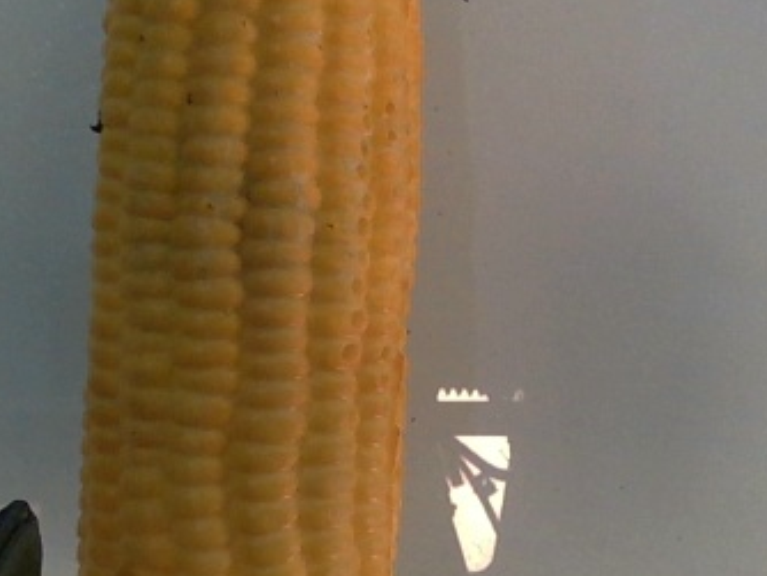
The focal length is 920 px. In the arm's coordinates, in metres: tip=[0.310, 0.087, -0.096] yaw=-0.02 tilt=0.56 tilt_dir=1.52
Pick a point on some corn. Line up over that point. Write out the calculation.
Corn: pixel (251, 258)
Going straight down, the gripper lands at: (393, 508)
Error right in the picture ≈ -0.020 m
Error up in the picture ≈ 0.033 m
Picture right, in the arm's axes = (cos(yaw), sin(yaw)) = (cos(-0.02), sin(-0.02)) = (1.000, -0.020)
Picture up, in the arm's axes = (-sin(yaw), cos(yaw)) = (0.020, 1.000)
Move = error right · picture right + error up · picture up = -0.020 · (1.000, -0.020) + 0.033 · (0.020, 1.000) = (-0.019, 0.033) m
Target = tip + move = (0.310, 0.087) + (-0.019, 0.033) = (0.291, 0.120) m
Length of the move = √((-0.019)² + 0.033²) = 0.038 m
Lined up before the move (within 0.02 m)? 0.038 ≥ 0.02, so no
